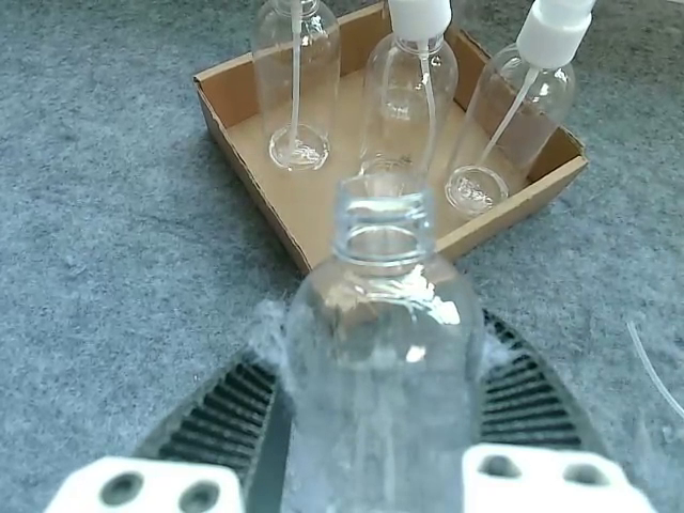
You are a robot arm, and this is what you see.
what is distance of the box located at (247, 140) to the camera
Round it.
About 30 cm.

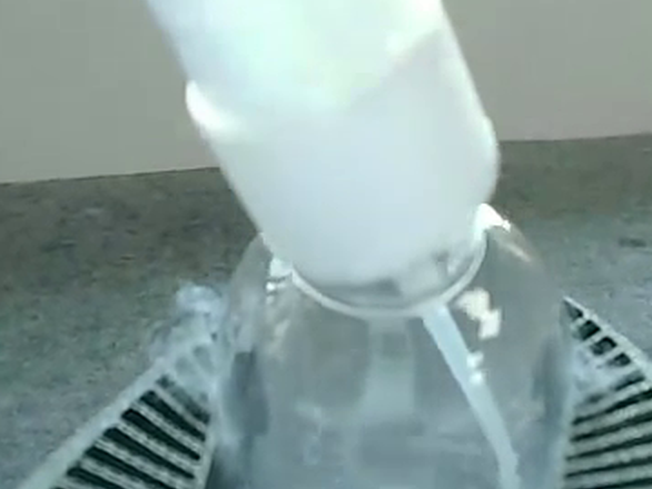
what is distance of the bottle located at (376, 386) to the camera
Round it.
About 10 cm.

